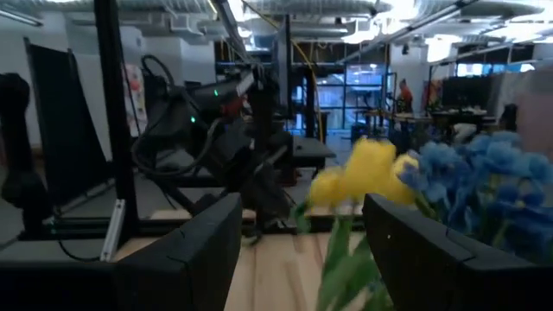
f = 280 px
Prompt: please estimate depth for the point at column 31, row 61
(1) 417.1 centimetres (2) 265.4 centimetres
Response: 2

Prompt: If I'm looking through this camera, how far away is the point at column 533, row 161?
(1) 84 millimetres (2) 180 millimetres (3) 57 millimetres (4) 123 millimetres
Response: 2

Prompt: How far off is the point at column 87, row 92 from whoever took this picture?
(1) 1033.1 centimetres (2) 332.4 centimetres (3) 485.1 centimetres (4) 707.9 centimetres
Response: 2

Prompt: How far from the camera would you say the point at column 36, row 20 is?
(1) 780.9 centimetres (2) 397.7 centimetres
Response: 2

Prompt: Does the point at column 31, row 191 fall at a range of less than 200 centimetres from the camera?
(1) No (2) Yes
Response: 2

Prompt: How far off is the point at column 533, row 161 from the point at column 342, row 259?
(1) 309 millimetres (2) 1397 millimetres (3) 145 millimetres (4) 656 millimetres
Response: 3

